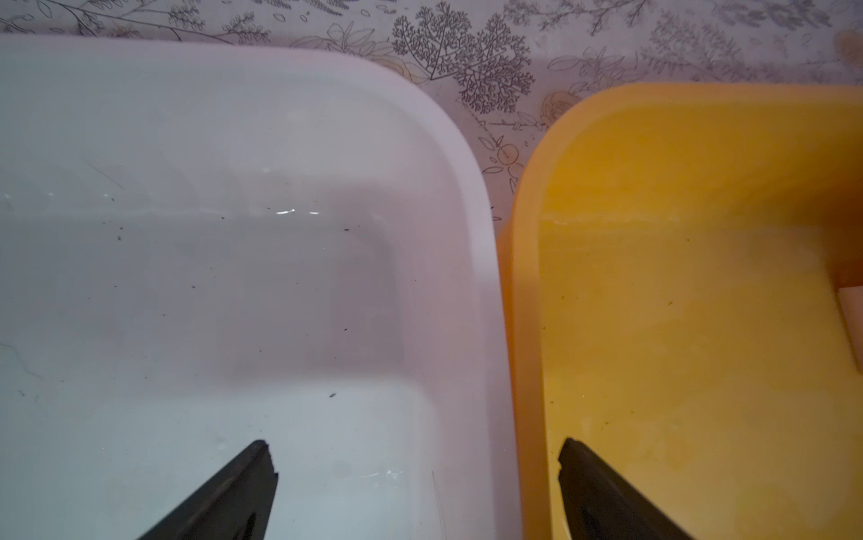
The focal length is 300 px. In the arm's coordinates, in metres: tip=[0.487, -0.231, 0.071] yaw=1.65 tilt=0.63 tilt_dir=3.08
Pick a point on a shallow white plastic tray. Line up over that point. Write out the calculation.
Shallow white plastic tray: pixel (250, 263)
Where the gripper would land: (409, 408)
Offset right in the image ≈ -0.077 m
Offset up in the image ≈ 0.065 m
Image right, in the arm's axes = (cos(yaw), sin(yaw)) = (cos(1.65), sin(1.65)) = (-0.079, 0.997)
Image up, in the arm's axes = (-sin(yaw), cos(yaw)) = (-0.997, -0.079)
Move = offset right × image right + offset up × image up = -0.077 × (-0.079, 0.997) + 0.065 × (-0.997, -0.079) = (-0.059, -0.082) m
Goal = tip + move = (0.487, -0.231) + (-0.059, -0.082) = (0.428, -0.313) m
Distance to move = √((-0.059)² + (-0.082)²) = 0.101 m
Lined up before the move (within 0.02 m)? 0.101 ≥ 0.02, so no
